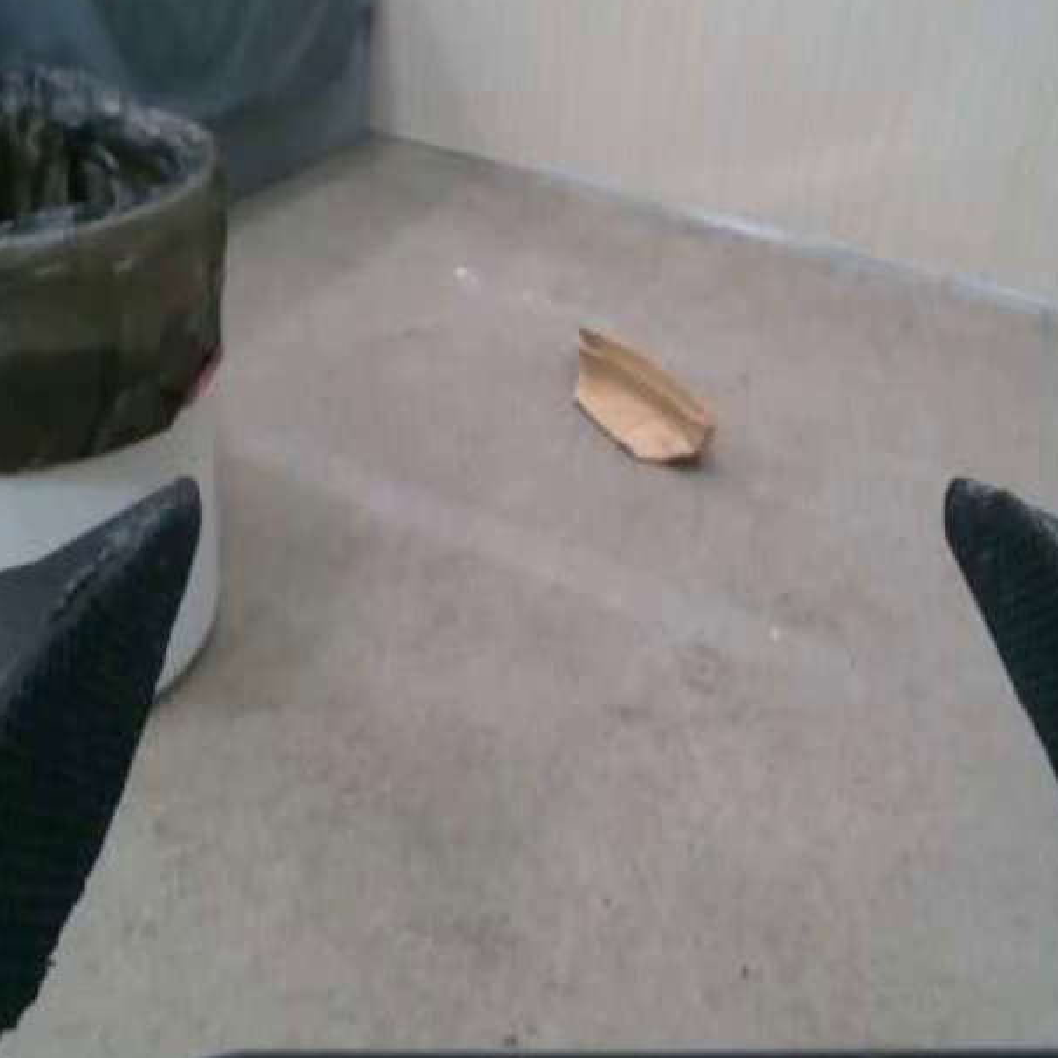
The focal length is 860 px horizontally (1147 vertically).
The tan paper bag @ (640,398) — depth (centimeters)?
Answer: 90.0 centimeters
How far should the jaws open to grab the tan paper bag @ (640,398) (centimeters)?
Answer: 8.6 centimeters
